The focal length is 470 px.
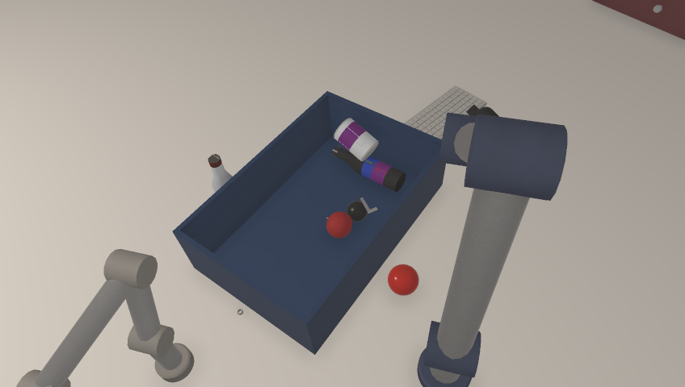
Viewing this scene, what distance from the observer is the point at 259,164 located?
1.23 meters

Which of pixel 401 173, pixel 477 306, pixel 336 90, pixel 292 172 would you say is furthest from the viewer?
pixel 336 90

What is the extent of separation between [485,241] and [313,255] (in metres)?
0.67

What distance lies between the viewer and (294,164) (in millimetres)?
1376

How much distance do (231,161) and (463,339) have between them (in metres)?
0.92

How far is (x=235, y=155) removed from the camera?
4.804ft

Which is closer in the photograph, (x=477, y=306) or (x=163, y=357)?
(x=477, y=306)

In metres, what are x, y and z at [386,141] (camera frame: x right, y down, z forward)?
(0.127, -0.150, 1.344)

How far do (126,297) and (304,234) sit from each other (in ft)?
1.67

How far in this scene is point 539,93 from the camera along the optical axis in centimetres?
156.9

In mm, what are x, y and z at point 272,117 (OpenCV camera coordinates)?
(-235, -257, 1567)

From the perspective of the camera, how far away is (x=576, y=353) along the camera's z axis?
1.02 metres

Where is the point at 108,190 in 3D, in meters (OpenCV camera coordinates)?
(-0.703, -0.008, 1.399)

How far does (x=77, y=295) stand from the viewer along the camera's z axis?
118.2cm

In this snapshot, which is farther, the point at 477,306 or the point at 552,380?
the point at 552,380

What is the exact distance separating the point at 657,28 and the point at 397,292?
1.52 metres

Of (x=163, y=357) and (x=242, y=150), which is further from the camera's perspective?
(x=242, y=150)

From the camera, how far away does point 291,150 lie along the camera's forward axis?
1329mm

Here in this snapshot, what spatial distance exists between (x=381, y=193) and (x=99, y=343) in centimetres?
80.7

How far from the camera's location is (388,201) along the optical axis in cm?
131.2

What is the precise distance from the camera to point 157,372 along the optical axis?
1014 mm

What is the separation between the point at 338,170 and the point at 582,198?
689 millimetres

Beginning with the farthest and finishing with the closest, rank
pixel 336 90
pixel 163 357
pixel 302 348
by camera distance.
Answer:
1. pixel 336 90
2. pixel 302 348
3. pixel 163 357
